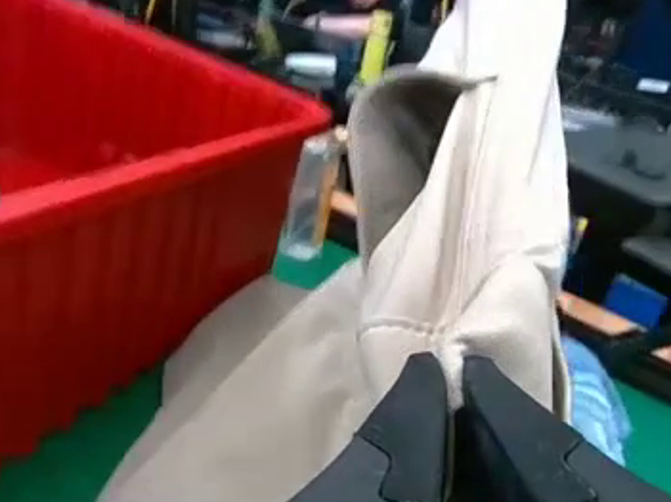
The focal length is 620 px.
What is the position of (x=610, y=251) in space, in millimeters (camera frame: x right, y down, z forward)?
(438, 0, 957)

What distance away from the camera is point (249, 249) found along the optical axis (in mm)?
593

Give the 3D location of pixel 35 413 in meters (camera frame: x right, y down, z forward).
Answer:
(-0.198, 0.108, 0.415)

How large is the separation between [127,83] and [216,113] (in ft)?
0.394

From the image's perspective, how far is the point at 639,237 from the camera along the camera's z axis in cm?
94.1

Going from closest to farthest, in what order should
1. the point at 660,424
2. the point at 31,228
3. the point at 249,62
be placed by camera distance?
the point at 31,228 < the point at 660,424 < the point at 249,62

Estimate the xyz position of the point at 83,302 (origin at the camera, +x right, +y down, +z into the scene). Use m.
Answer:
(-0.161, 0.033, 0.404)

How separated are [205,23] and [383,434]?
8.364ft

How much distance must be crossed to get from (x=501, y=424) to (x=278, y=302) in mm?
552

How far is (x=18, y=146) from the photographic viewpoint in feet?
2.632

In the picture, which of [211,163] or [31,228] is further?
[211,163]

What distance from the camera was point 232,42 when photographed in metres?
2.307

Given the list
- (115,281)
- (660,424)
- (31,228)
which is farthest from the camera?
(660,424)

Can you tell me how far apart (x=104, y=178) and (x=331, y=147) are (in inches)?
15.43

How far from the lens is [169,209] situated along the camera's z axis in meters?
0.445

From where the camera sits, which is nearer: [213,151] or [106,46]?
[213,151]

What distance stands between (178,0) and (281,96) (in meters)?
1.873

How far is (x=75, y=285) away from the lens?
1.277ft

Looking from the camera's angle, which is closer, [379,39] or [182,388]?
[182,388]

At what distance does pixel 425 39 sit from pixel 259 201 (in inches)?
80.94

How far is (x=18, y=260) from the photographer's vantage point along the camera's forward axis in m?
0.338

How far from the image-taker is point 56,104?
2.502 ft

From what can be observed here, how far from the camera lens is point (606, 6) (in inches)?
22.89
